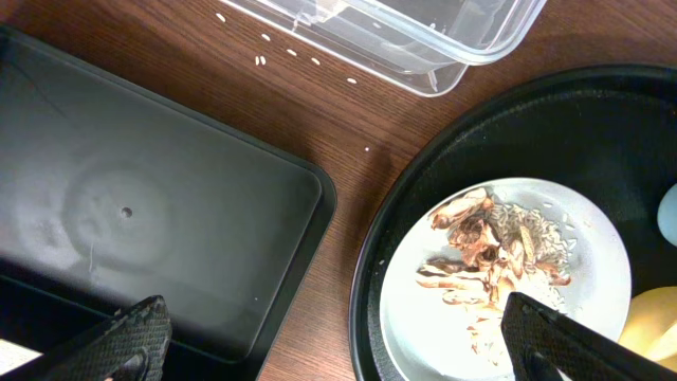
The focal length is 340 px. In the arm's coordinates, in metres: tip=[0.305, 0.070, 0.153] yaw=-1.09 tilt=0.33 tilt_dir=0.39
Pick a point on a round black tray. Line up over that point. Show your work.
Round black tray: at (577, 130)
Where the gripper would land: (332, 211)
Gap right in the image ≈ 0.179 m
Gap up in the image ≈ 0.060 m
Image right, in the arm's axes = (cos(yaw), sin(yaw)) = (cos(-1.09), sin(-1.09)) = (0.462, -0.887)
Image up, in the arm's axes = (-sin(yaw), cos(yaw)) = (0.887, 0.462)
Move = gap right · image right + gap up · image up = 0.179 · (0.462, -0.887) + 0.060 · (0.887, 0.462) = (0.136, -0.131) m
Goal = tip + move = (0.305, 0.070) + (0.136, -0.131) = (0.441, -0.061) m
Length of the move = √(0.136² + (-0.131)²) = 0.189 m
Lined up to begin with (within 0.02 m)? 0.189 ≥ 0.02, so no
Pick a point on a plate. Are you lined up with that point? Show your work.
Plate: at (424, 327)
Where the gripper would land: (332, 211)
Gap right in the image ≈ 0.073 m
Gap up in the image ≈ -0.092 m
Image right, in the arm's axes = (cos(yaw), sin(yaw)) = (cos(-1.09), sin(-1.09)) = (0.462, -0.887)
Image up, in the arm's axes = (-sin(yaw), cos(yaw)) = (0.887, 0.462)
Move = gap right · image right + gap up · image up = 0.073 · (0.462, -0.887) + (-0.092) · (0.887, 0.462) = (-0.048, -0.107) m
Goal = tip + move = (0.305, 0.070) + (-0.048, -0.107) = (0.257, -0.037) m
Length of the move = √((-0.048)² + (-0.107)²) = 0.117 m
Lined up (within 0.02 m)? 0.117 ≥ 0.02, so no
